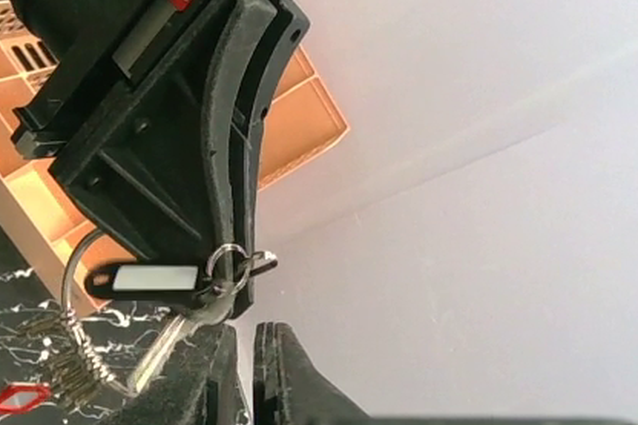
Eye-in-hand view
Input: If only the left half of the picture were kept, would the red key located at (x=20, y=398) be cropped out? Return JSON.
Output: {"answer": "no"}
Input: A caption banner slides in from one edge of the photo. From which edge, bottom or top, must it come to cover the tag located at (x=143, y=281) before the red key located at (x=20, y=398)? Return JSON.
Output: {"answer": "top"}
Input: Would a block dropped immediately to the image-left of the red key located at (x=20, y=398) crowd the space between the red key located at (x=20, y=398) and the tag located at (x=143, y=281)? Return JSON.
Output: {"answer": "no"}
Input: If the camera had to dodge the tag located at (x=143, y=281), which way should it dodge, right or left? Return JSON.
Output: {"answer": "right"}
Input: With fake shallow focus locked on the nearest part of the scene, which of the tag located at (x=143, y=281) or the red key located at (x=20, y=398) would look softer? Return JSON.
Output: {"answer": "the red key"}
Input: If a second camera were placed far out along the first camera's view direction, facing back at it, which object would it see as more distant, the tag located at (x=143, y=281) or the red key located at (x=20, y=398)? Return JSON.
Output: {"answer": "the tag"}
